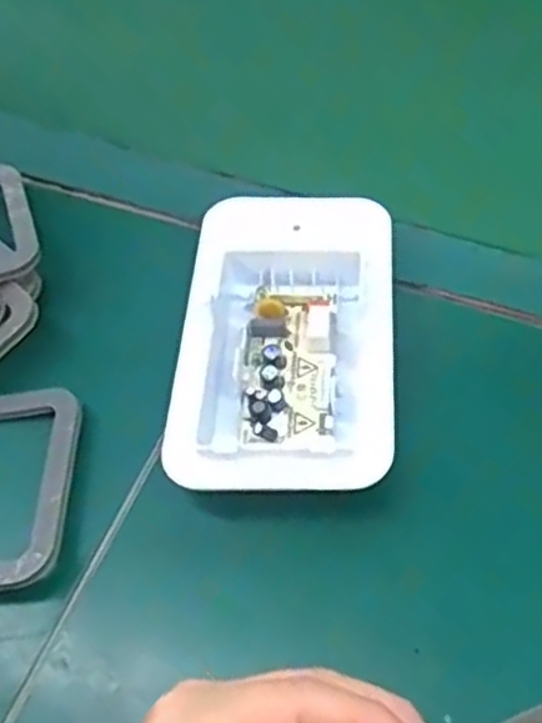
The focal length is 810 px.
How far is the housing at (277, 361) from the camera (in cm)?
40.6
